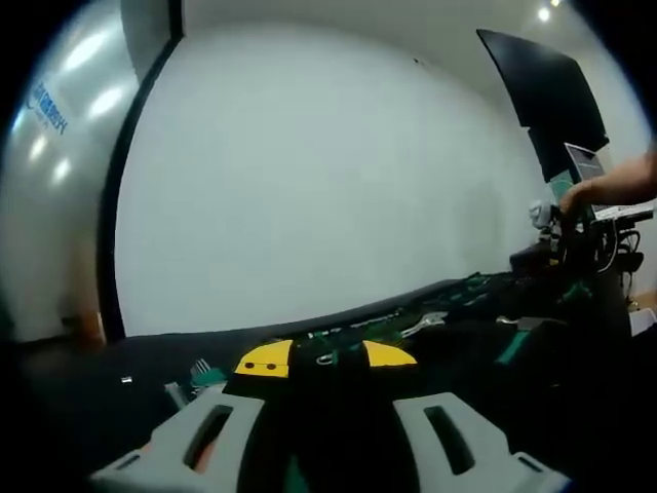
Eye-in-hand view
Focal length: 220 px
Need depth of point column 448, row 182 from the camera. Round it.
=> 0.90 m
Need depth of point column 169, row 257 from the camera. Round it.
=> 0.50 m
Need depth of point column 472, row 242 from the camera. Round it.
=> 0.91 m
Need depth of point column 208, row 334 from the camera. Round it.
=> 0.47 m
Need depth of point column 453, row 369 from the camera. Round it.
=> 0.12 m
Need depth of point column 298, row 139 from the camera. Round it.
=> 0.69 m
